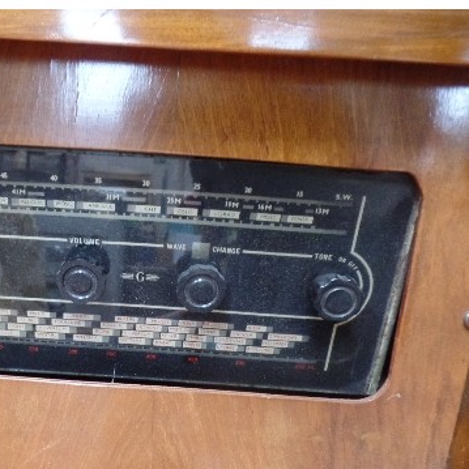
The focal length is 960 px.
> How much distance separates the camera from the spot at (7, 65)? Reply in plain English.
Roughly 486 mm from the viewpoint.
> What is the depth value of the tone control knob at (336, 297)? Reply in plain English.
Depth: 516 mm.
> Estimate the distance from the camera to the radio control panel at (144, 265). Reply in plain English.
Around 531 mm.
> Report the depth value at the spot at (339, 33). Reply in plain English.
About 446 mm from the camera.
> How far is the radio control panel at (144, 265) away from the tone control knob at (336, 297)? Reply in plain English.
Close to 106 mm.
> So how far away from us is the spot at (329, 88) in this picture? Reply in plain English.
Roughly 485 mm.
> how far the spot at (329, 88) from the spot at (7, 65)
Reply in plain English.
Somewhere around 164 mm.
